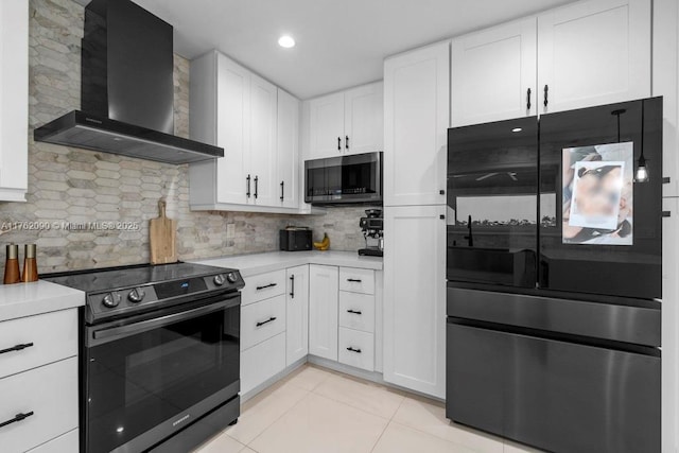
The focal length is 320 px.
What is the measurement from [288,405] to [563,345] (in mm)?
1759

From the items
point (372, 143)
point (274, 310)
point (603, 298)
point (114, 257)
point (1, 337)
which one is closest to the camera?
point (1, 337)

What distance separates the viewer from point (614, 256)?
157cm

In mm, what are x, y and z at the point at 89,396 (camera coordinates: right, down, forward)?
(-1049, 712, 1324)

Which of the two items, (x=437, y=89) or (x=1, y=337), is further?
(x=437, y=89)

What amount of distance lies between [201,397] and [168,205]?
1358 mm

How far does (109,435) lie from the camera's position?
4.57 ft

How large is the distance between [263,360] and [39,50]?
230cm

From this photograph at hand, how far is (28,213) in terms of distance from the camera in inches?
65.7

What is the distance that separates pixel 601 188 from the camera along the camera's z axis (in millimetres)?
1599

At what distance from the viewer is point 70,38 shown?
6.05 ft

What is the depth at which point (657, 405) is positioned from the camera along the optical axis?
1521 millimetres

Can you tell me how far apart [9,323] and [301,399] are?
5.66ft

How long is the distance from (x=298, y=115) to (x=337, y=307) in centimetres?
195

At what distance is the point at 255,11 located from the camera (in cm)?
193

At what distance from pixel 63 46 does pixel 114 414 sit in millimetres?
2003

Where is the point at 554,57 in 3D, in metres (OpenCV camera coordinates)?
(1.25, -0.98, 1.83)

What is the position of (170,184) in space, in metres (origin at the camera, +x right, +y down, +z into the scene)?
(-1.28, -0.32, 2.38)

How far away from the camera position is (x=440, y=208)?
84.6 inches

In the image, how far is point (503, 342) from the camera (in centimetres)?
183

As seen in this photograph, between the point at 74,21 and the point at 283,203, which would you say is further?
the point at 283,203

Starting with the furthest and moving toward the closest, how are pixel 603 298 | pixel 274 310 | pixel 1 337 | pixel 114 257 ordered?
1. pixel 274 310
2. pixel 114 257
3. pixel 603 298
4. pixel 1 337
